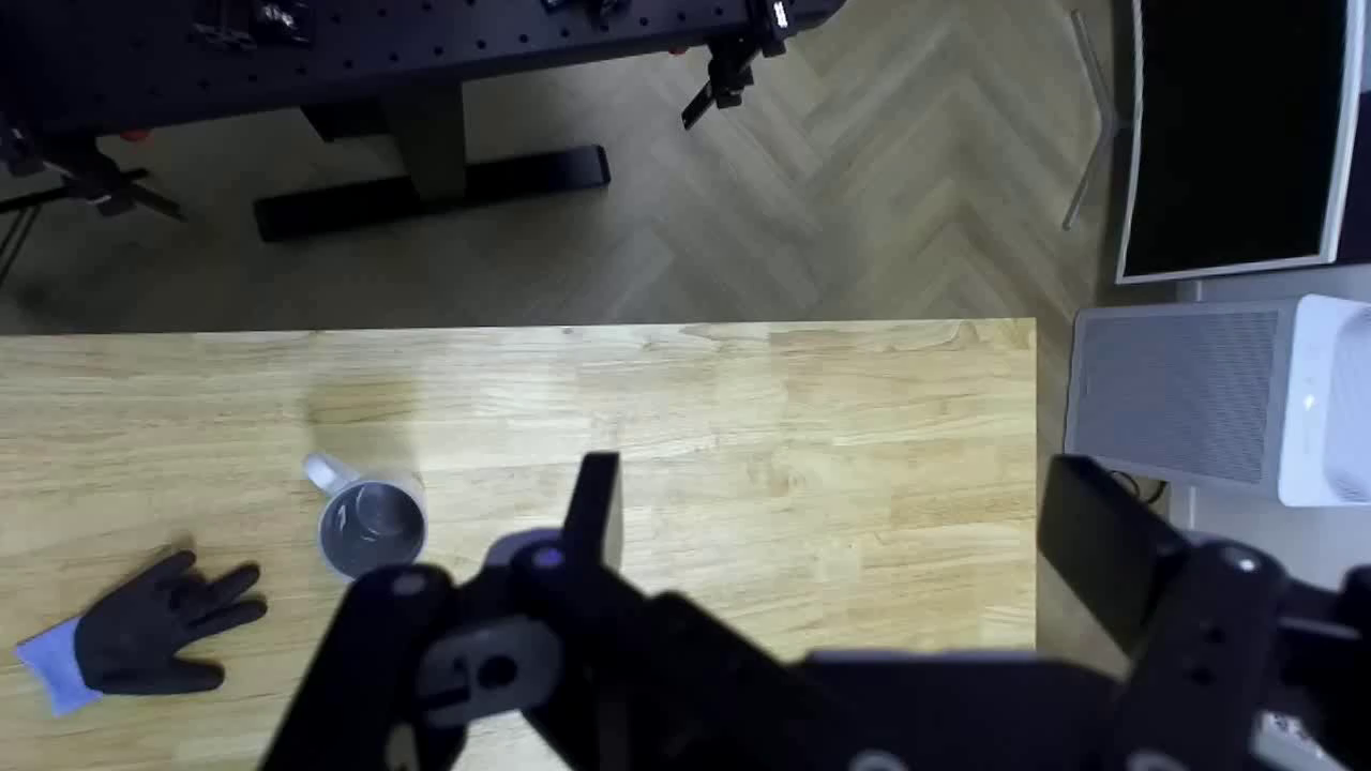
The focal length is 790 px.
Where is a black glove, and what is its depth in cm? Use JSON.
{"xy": [162, 632], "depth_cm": 68.8}
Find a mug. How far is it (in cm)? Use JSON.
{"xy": [372, 528], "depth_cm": 72.9}
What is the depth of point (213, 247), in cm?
132.9
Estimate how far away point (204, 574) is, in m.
0.710
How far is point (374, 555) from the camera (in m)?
0.682
